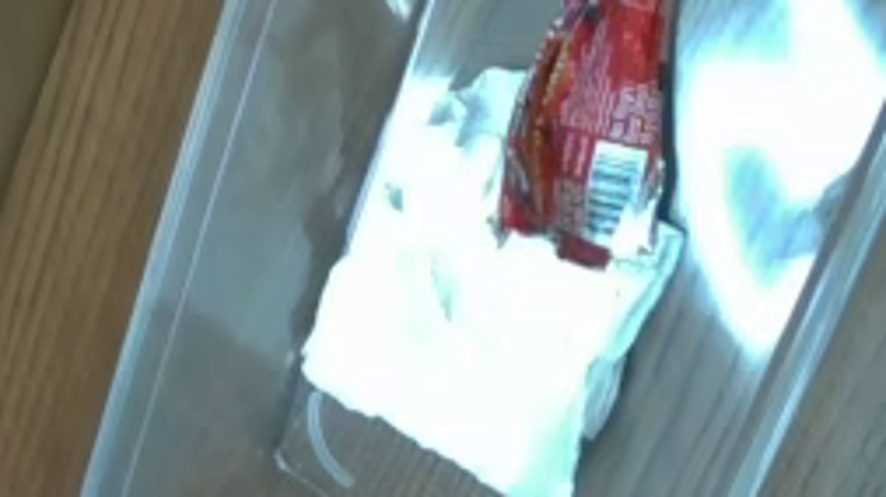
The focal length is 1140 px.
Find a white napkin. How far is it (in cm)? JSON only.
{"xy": [474, 334], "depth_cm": 40.3}
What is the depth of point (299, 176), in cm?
40.3
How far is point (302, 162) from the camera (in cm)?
39.9
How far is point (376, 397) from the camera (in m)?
0.425
